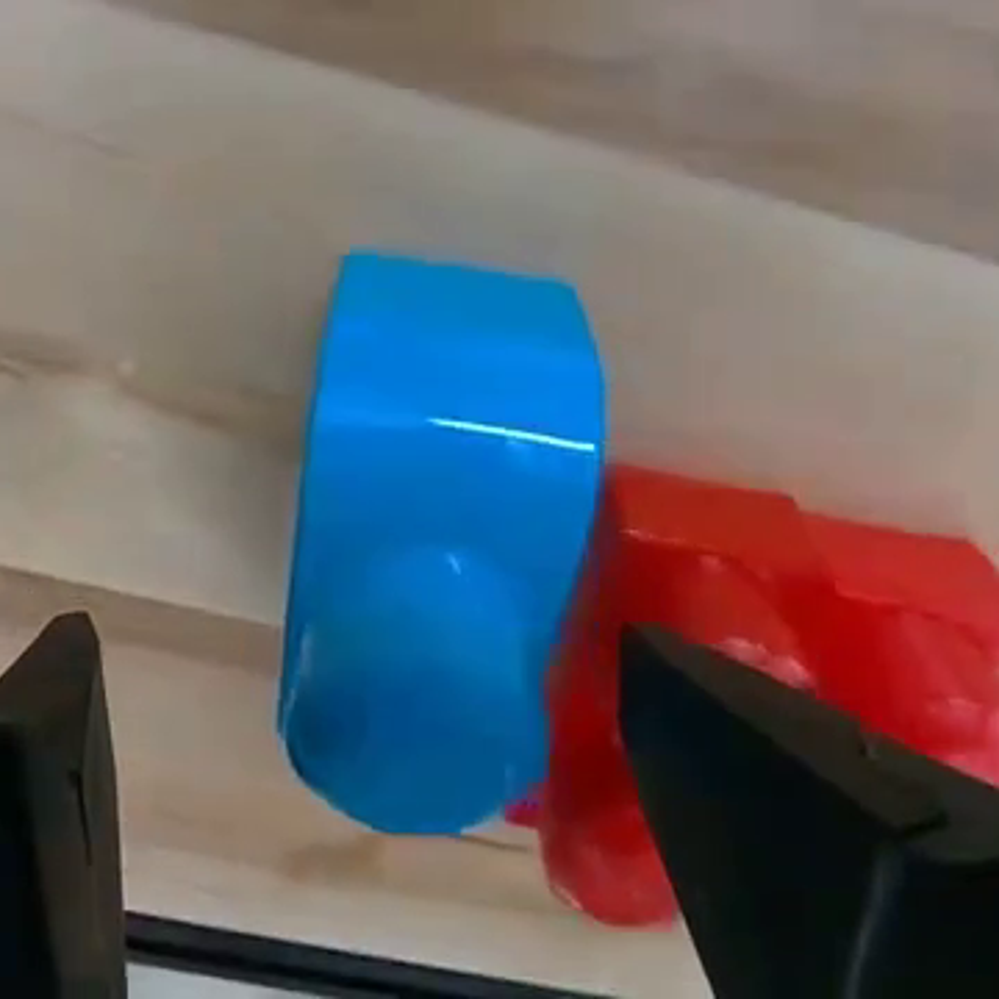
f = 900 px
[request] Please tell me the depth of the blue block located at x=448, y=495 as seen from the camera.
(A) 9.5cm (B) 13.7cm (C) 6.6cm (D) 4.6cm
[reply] A
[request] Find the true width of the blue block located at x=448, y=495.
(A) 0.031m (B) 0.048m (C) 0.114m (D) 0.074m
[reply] A
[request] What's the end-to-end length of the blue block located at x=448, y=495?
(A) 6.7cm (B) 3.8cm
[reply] A
